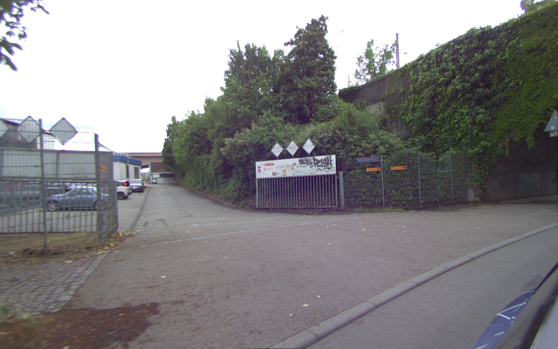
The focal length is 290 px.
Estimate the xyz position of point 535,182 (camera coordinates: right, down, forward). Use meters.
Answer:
(14.63, 0.62, 16.21)

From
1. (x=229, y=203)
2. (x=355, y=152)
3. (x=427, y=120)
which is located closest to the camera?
(x=355, y=152)

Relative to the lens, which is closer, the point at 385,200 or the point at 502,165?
the point at 385,200

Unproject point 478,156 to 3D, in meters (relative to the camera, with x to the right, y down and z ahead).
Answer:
(9.74, -0.68, 13.80)

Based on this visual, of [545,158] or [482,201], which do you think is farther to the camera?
[545,158]

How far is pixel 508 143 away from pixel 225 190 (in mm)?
15650

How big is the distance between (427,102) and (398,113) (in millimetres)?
2686

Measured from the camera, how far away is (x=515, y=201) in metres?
13.7

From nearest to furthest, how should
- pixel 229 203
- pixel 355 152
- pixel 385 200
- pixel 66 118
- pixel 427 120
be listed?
pixel 66 118 < pixel 385 200 < pixel 355 152 < pixel 427 120 < pixel 229 203

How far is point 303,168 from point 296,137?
2793 millimetres

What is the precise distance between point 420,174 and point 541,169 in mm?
10193

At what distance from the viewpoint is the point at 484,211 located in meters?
10.5

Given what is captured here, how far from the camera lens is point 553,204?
12176mm

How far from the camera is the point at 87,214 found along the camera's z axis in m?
5.71

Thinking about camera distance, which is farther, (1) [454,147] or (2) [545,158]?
(2) [545,158]

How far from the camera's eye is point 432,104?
1544 centimetres

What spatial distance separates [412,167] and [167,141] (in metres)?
48.3

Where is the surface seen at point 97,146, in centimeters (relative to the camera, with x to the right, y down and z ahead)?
(-381, -50, 618)

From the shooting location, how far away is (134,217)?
13.5 metres

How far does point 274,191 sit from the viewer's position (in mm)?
16058

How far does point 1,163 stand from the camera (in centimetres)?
812

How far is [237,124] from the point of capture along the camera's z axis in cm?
2182

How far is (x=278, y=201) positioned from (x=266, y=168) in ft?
5.83
